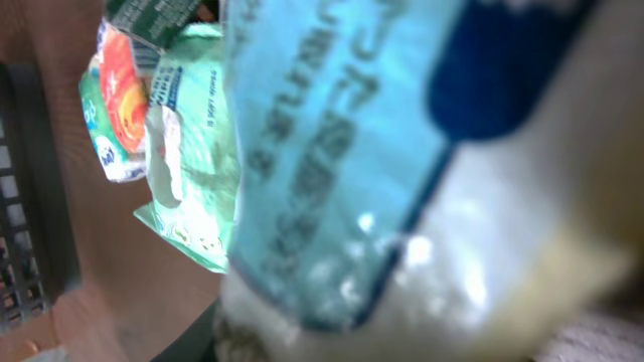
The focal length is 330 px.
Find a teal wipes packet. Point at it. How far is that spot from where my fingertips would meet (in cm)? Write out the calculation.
Where the fingertips would meet: pixel (318, 299), depth ≈ 9.5 cm
Teal wipes packet: pixel (191, 146), depth ≈ 13.3 cm
Ahead = object depth - fingertip depth = 13.3 - 9.5 = 3.8 cm
Right of the fingertips ≈ -5.2 cm
Down from the fingertips ≈ -4.8 cm
Straight-line distance = √(ahead² + right² + down²) = √(3.8² + (-5.2)² + (-4.8)²) = 8.0 cm
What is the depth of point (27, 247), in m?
0.409
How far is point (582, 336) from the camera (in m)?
0.086
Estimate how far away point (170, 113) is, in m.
0.132
